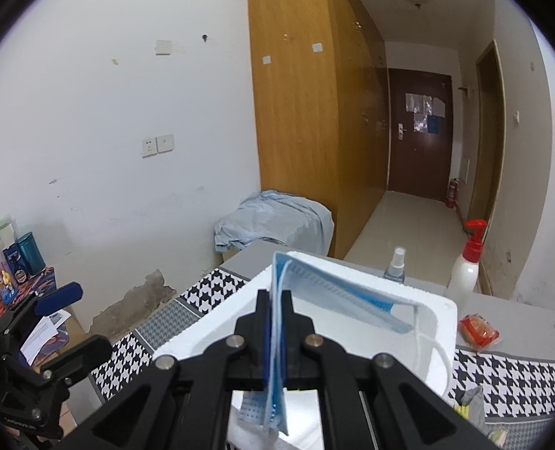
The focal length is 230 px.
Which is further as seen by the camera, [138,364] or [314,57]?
[314,57]

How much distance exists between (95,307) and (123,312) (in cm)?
16.5

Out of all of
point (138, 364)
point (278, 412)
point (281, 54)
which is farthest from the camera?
point (281, 54)

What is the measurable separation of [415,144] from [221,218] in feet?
10.378

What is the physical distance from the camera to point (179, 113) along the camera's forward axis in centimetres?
98.6

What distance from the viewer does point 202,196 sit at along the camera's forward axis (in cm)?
124.2

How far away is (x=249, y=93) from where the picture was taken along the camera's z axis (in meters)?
1.346

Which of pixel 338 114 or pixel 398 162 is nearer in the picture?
pixel 338 114

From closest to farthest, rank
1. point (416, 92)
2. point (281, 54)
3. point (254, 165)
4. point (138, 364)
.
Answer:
point (138, 364), point (281, 54), point (254, 165), point (416, 92)

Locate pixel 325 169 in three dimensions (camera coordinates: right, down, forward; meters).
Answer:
(0.292, -0.342, 1.340)

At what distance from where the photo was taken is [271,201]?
1.499 metres

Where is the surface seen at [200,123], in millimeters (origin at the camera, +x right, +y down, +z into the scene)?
(-416, -560, 1107)

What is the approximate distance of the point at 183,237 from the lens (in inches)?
46.50

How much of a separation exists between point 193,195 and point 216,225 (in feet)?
0.783

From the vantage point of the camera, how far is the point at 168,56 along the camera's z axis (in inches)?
32.03

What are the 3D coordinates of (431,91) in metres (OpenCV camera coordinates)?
(2.319, -2.047, 2.405)

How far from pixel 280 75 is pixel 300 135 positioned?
0.433 m

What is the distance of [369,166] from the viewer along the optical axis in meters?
2.041

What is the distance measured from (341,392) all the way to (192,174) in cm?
124.0

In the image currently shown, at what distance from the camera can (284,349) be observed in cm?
7.5

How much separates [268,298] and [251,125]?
1519 millimetres

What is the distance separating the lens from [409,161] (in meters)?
3.074

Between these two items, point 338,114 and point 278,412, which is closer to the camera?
point 278,412
